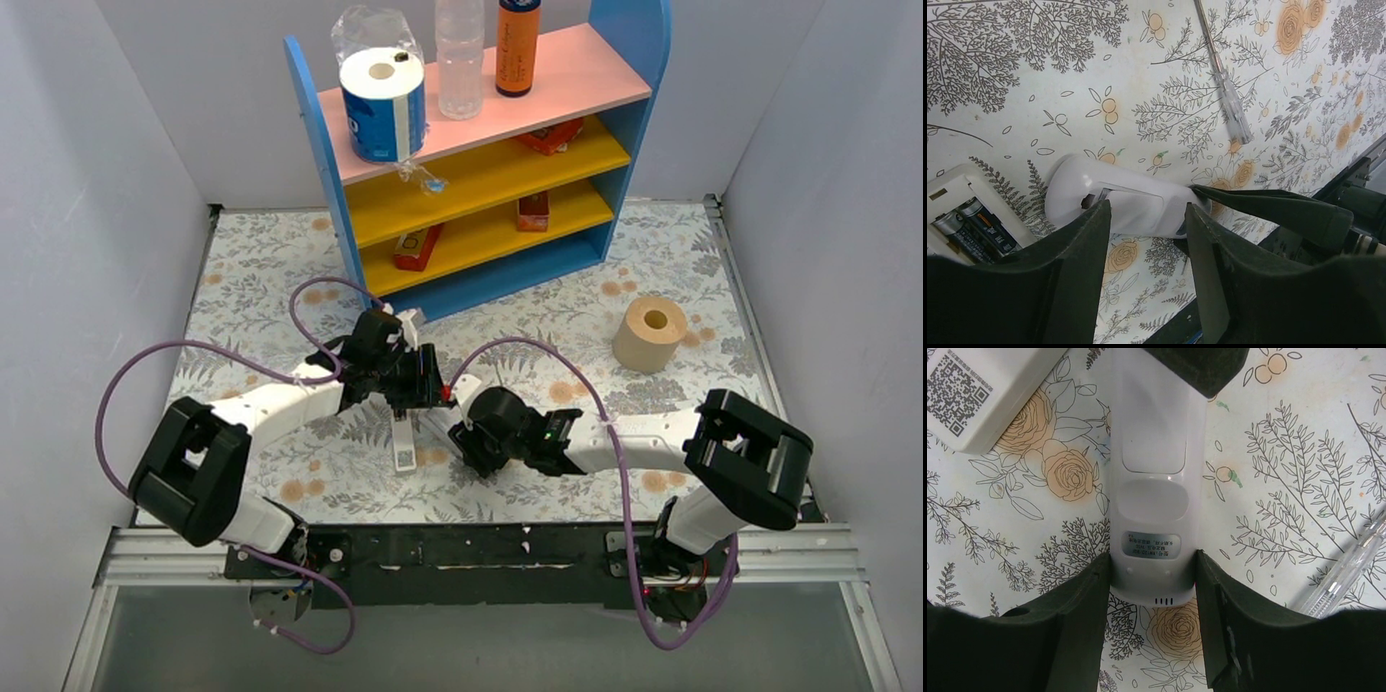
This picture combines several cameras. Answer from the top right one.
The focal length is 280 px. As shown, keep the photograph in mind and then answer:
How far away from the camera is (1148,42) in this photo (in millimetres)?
179

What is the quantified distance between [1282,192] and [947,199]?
0.223 m

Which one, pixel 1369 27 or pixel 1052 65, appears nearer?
pixel 1052 65

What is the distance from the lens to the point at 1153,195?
0.195 metres

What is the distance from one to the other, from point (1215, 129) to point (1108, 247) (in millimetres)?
130

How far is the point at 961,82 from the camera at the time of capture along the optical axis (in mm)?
130

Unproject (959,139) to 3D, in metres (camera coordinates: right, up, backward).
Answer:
(-0.094, 0.017, -0.137)

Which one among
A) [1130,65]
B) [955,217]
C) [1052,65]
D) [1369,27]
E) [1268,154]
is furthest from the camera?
[1369,27]

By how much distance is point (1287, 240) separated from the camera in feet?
1.189

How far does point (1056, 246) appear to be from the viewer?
8.6cm

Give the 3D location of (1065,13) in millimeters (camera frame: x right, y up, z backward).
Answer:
(-45, 84, -146)

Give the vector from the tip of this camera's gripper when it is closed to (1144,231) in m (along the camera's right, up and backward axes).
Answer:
(-0.003, -0.022, -0.052)

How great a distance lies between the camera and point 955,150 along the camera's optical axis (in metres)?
0.137

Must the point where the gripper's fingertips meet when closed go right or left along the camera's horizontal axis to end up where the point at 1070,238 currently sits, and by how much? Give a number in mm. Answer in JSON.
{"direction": "left", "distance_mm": 25}

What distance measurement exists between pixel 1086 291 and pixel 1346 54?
0.393 metres

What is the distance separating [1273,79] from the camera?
0.866 feet

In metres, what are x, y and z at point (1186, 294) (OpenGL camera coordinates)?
(0.037, -0.125, -0.293)

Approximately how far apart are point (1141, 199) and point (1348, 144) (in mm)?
388

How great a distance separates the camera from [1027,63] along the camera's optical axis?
144 millimetres

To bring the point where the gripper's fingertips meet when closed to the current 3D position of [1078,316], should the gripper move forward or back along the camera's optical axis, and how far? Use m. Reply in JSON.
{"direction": "back", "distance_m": 0.063}

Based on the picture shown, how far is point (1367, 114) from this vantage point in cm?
42.7

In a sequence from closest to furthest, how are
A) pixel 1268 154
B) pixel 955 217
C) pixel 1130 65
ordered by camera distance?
pixel 955 217, pixel 1130 65, pixel 1268 154

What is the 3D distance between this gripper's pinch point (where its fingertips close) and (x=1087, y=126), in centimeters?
6.5

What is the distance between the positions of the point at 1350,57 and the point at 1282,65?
0.142 m

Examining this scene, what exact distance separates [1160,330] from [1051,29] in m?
0.285

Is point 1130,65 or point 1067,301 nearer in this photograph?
point 1067,301
